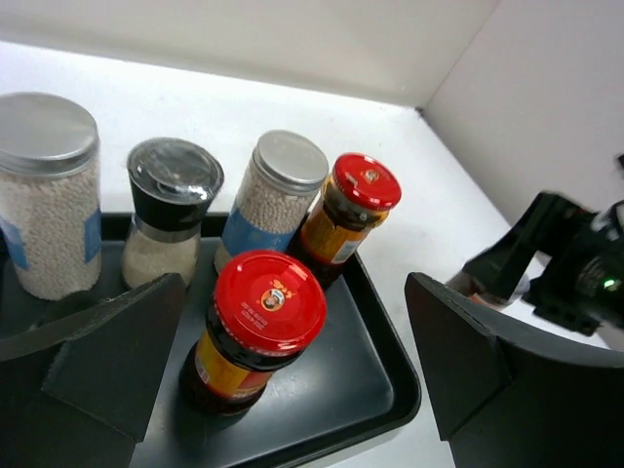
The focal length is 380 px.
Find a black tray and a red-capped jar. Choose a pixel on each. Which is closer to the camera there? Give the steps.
Black tray: at (352, 389), depth ≈ 34.8 cm
Red-capped jar: at (267, 311), depth ≈ 21.0 cm
Comparison: 21.0 < 34.8
Answer: red-capped jar
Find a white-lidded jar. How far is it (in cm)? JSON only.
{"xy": [49, 136], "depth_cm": 20.7}
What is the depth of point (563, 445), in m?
0.06
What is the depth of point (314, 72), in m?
0.70
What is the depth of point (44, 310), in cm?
28.9
